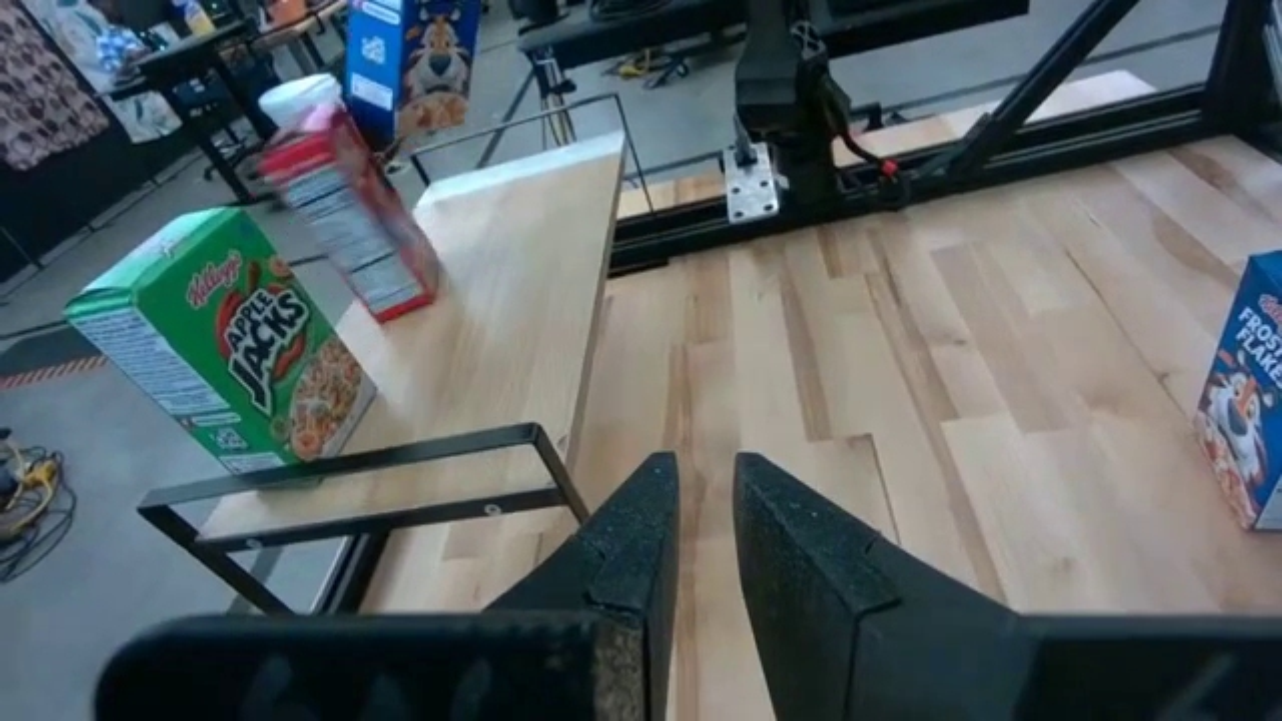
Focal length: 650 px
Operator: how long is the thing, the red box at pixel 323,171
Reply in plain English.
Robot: About 12.3 cm.
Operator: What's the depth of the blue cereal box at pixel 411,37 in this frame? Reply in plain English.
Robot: Maybe 37.9 cm.
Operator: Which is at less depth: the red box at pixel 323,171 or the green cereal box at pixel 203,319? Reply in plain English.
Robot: I'd say the green cereal box.
